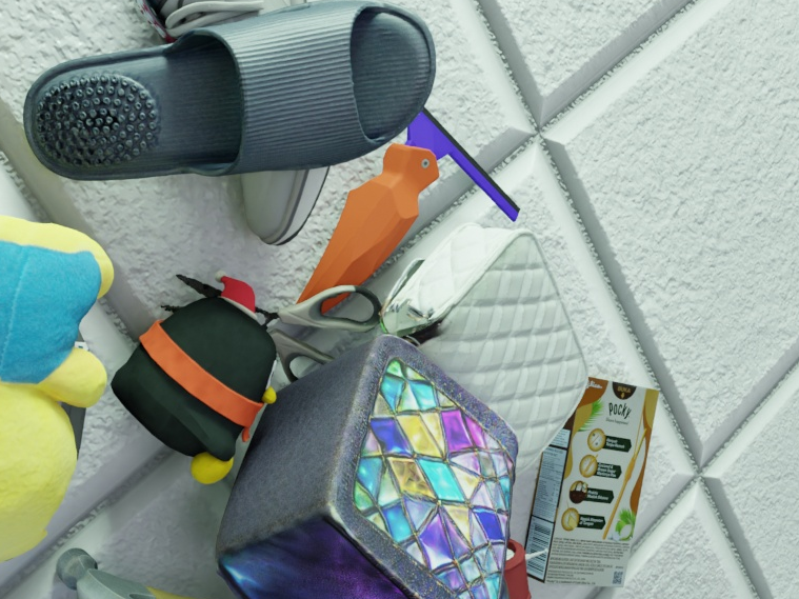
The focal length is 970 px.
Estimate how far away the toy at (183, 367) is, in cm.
65.1
